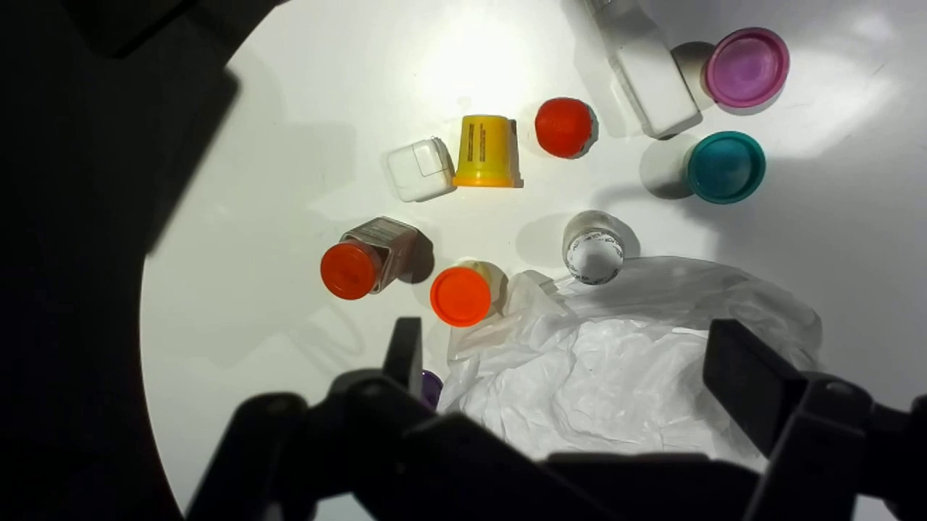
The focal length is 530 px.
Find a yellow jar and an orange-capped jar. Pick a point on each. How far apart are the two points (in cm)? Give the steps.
Yellow jar: at (486, 150), depth ≈ 41.7 cm
Orange-capped jar: at (460, 296), depth ≈ 44.3 cm
Offset in the image plane ≈ 11.8 cm
Depth offset = 44.3 - 41.7 = 2.6 cm
Straight-line distance = sqrt(offset in the image plane^2 + depth offset^2) = sqrt(11.8^2 + 2.6^2) = 12.1 cm
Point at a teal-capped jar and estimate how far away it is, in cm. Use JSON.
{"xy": [727, 168], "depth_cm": 37.6}
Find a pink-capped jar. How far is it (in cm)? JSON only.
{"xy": [747, 66], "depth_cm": 35.8}
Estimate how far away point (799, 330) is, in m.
0.403
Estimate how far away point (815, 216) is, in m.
0.419
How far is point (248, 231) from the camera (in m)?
0.529
